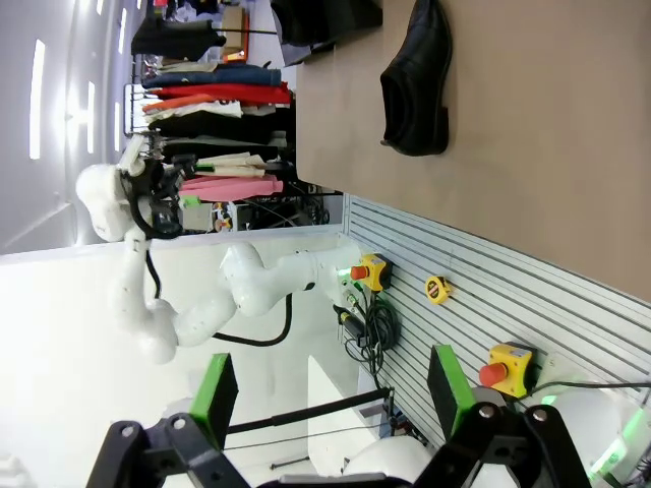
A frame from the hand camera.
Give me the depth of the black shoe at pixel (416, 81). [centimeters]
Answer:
approx. 47.8 cm
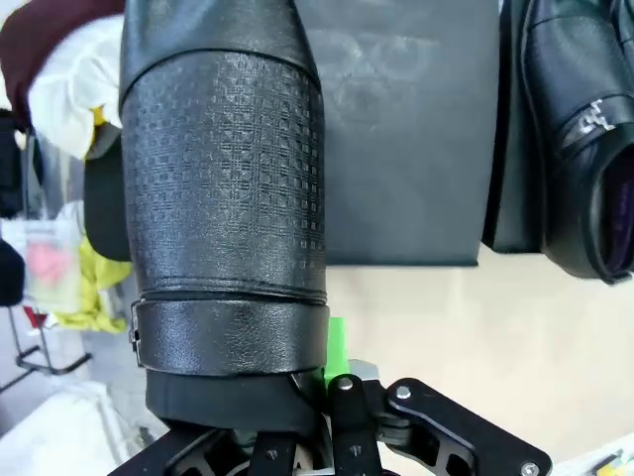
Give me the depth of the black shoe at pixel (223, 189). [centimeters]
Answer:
approx. 8.7 cm
